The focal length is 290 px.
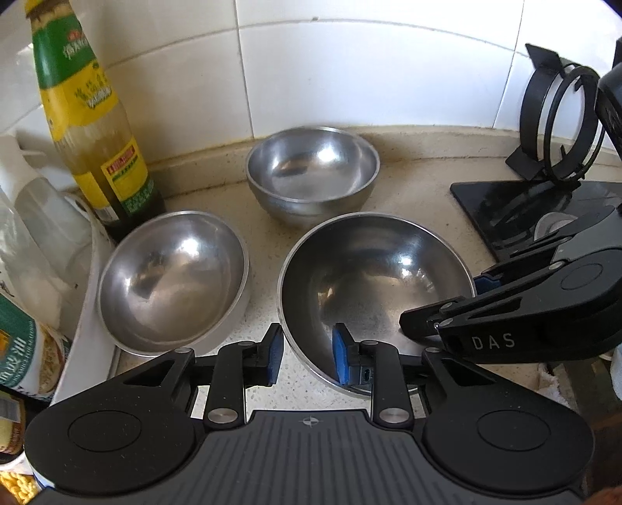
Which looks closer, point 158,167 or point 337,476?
point 337,476

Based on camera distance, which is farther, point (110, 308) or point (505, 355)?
point (110, 308)

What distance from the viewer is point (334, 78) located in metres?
0.245

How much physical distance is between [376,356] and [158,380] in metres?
0.070

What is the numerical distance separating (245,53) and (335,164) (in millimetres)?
136

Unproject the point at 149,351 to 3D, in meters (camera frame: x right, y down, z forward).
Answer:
(-0.095, 0.053, 0.149)

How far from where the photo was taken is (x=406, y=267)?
6.93 inches

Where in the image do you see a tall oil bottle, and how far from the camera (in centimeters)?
(89, 124), 15.2 centimeters

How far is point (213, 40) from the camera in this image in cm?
19.1

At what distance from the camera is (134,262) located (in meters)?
0.190

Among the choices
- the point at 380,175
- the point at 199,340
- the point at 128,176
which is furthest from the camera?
the point at 380,175

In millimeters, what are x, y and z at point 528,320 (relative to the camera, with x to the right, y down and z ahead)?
(66, 18, 69)

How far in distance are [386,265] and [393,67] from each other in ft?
0.701

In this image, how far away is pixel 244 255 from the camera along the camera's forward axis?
0.184 metres

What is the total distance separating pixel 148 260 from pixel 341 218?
0.144 meters

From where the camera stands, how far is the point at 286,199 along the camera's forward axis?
8.20 inches

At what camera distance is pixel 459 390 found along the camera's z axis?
65 mm

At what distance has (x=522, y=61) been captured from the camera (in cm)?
22.8

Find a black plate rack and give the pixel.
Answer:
(556, 132)
